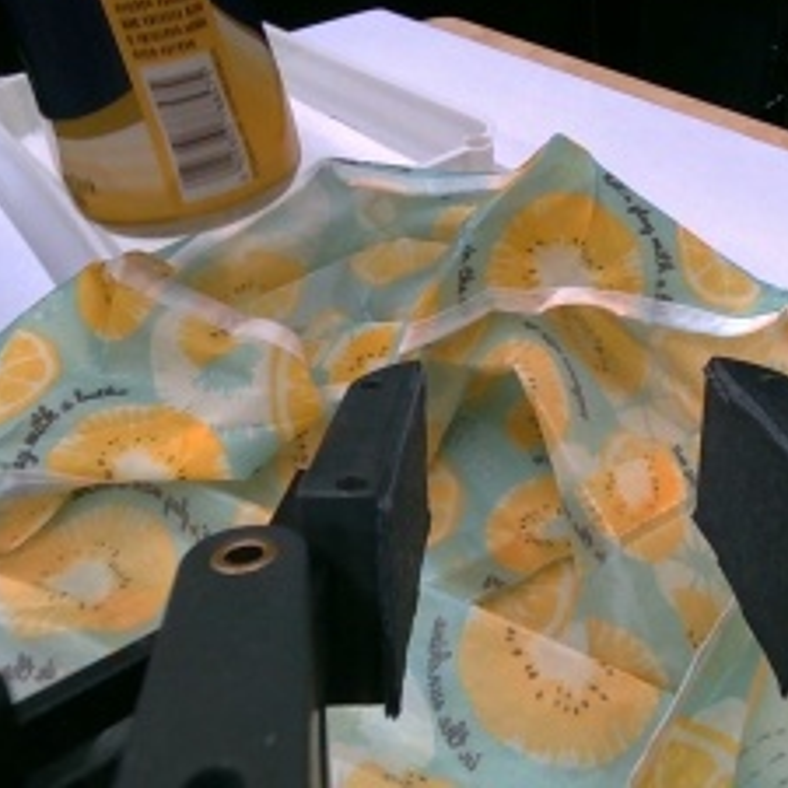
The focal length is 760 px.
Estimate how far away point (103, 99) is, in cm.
17.3
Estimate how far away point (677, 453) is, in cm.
23.1
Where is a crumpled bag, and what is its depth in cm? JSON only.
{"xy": [530, 271], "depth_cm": 21.5}
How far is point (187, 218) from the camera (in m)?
0.188
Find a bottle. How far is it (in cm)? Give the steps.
Pixel: (152, 106)
Endpoints: (40, 107), (260, 34)
Size in pixels = sqrt((260 - 40)^2 + (107 - 34)^2) = 232 px
Physical size: about 5.4 cm
Distance from the camera = focal length * physical size / size in pixels = 760 * 5.4 / 232 = 17.7 cm
